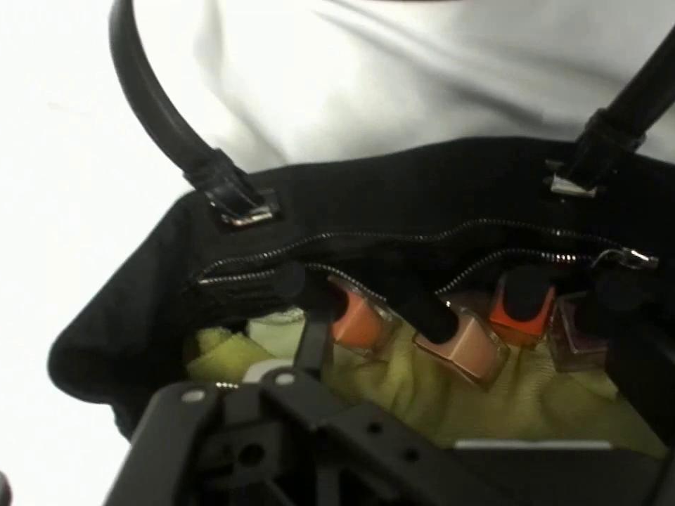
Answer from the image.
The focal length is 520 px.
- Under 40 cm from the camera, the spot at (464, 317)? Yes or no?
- yes
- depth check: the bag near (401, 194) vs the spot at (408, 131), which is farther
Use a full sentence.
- Of the bag near (401, 194) and the spot at (408, 131), the more distant from the viewpoint is the spot at (408, 131).
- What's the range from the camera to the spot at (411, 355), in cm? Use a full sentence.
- The camera is separated from the spot at (411, 355) by 25.9 cm.
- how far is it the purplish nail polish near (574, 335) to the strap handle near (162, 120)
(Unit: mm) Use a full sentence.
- The 3D distance between the purplish nail polish near (574, 335) and the strap handle near (162, 120) comes to 193 mm.
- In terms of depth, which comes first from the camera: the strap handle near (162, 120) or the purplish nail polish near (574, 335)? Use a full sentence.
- Of the strap handle near (162, 120) and the purplish nail polish near (574, 335), the shallower in depth is the strap handle.
